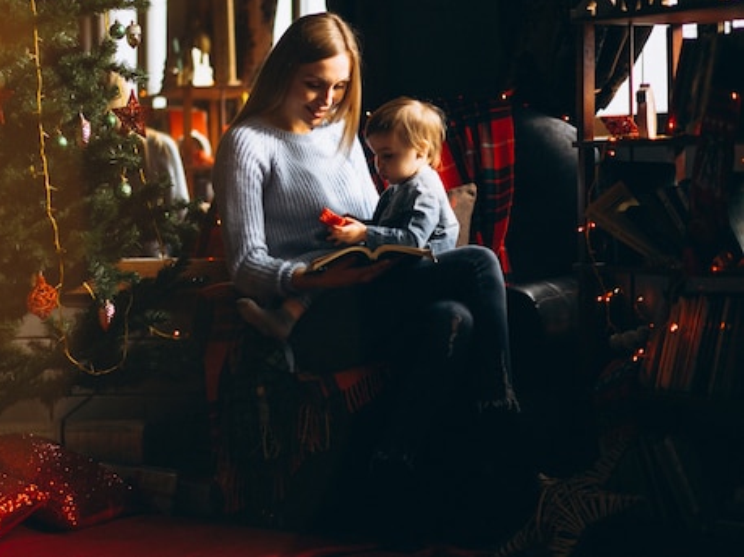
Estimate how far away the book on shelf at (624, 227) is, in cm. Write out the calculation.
Opposite edges: (607, 188), (666, 263)
Actual span: about 22.8 cm
Apparent span = sqrt((666 - 607)^2 + (263 - 188)^2) = 95 px
Focal length: about 1510 px
Distance = focal length * actual span / apparent span = 1510 * 22.8 / 95 = 362.4 cm
